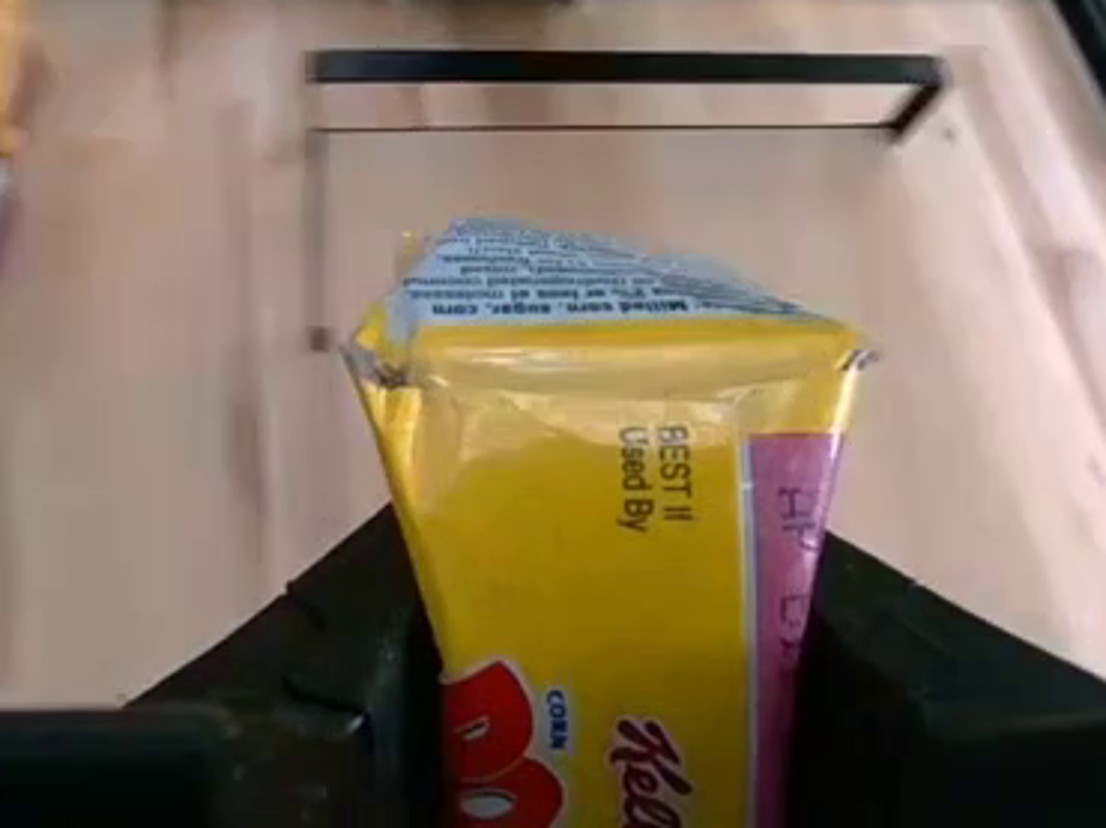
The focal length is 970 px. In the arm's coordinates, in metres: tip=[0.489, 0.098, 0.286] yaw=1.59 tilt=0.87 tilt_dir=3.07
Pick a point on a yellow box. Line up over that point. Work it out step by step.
Yellow box: pixel (608, 518)
Going straight down, the gripper lands at: (587, 504)
Gap right in the picture ≈ -0.006 m (measured parallel to the ground, though from here the point appears right of the landing spot)
Gap up in the picture ≈ -0.014 m
Picture right, in the arm's axes = (cos(yaw), sin(yaw)) = (cos(1.59), sin(1.59)) = (-0.019, 1.000)
Picture up, in the arm's axes = (-sin(yaw), cos(yaw)) = (-1.000, -0.019)
Move = gap right * picture right + gap up * picture up = -0.006 * (-0.019, 1.000) + (-0.014) * (-1.000, -0.019) = (0.014, -0.006) m
New position = tip + move = (0.489, 0.098) + (0.014, -0.006) = (0.503, 0.092) m
Length of the move = sqrt(0.014^2 + (-0.006)^2) = 0.015 m
Already lined up (within 0.02 m)? 0.015 < 0.02, so yes
